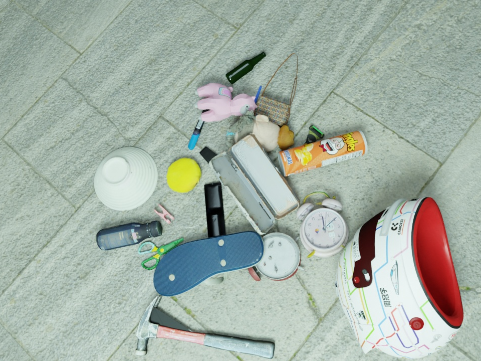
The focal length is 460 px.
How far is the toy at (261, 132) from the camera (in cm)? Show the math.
Edges: (231, 127), (293, 142)
True size across the line of sight ≈ 16.2 cm
Size in pixels = √((293 − 231)² + (142 − 127)²) = 64 px
Distance from the camera = focal length × true size / size in pixels = 460 × 16.2 / 64 = 116.4 cm
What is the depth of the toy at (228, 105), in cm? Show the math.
Edges: (200, 118), (256, 104)
True size across the line of sight ≈ 14.9 cm
Size in pixels = √((256 − 200)² + (118 − 104)²) = 58 px
Distance from the camera = focal length × true size / size in pixels = 460 × 14.9 / 58 = 118.2 cm
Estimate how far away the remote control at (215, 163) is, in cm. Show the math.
Edges: (204, 146), (226, 176)
True size across the line of sight ≈ 9.7 cm
Size in pixels = √((226 − 204)² + (176 − 146)²) = 37 px
Distance from the camera = focal length × true size / size in pixels = 460 × 9.7 / 37 = 120.6 cm
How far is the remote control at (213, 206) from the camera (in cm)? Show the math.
Edges: (212, 182), (216, 236)
True size across the line of sight ≈ 13.6 cm
Size in pixels = √((216 − 212)² + (236 − 182)²) = 54 px
Distance from the camera = focal length × true size / size in pixels = 460 × 13.6 / 54 = 115.9 cm
